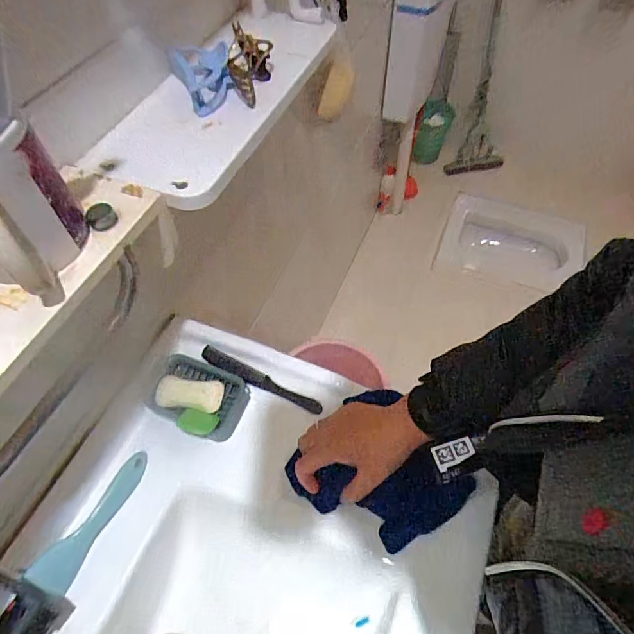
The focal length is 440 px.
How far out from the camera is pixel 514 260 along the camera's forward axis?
6.254ft

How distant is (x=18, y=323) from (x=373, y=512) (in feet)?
1.275

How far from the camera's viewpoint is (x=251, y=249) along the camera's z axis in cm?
150.9

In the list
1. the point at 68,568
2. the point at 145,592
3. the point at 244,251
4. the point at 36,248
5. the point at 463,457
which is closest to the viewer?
the point at 36,248

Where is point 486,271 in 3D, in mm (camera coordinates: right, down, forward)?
(771, -209, 1978)

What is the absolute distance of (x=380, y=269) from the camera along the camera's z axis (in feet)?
6.531

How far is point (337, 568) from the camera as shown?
0.494 metres

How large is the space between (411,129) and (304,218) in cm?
47.8

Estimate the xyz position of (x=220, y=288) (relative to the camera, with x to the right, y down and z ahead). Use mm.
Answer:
(-330, -98, 1489)

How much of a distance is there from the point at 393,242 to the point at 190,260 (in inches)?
40.01

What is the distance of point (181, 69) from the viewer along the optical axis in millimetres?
426

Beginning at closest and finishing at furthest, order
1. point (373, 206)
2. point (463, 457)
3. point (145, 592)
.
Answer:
point (463, 457) → point (145, 592) → point (373, 206)

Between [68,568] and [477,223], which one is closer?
[68,568]

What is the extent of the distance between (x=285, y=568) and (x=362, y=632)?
10.7 cm

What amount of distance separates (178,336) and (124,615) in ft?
1.132

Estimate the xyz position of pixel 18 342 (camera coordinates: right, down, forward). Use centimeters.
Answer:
(-19.6, 1.7, 28.6)

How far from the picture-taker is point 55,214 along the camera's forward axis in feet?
0.953

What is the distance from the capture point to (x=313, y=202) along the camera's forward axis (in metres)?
1.588

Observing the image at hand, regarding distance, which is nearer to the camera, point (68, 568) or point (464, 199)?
point (68, 568)

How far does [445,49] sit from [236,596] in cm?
157.0

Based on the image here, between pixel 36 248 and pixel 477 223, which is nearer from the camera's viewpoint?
pixel 36 248

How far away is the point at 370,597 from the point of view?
48.2 cm

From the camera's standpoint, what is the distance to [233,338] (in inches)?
23.15
